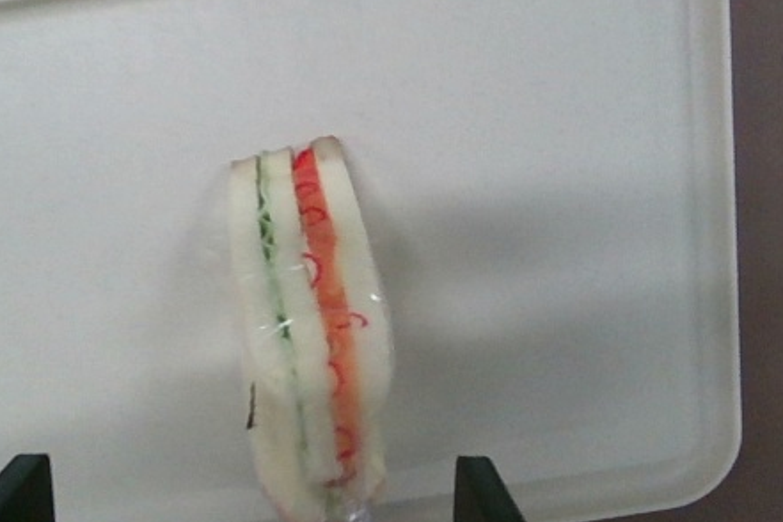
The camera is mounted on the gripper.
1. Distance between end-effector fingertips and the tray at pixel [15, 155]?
190 millimeters.
